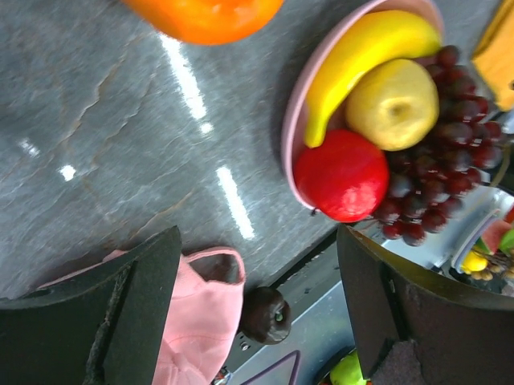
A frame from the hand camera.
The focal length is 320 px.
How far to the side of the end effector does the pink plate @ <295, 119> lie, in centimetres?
Right by 2.6 centimetres.

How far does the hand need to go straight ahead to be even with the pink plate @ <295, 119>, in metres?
0.103 metres.

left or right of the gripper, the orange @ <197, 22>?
Left.

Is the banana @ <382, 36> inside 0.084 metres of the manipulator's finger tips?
No.

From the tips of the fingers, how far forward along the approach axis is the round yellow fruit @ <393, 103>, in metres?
0.119 metres.

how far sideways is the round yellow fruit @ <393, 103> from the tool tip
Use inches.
Right by 3.9 inches.

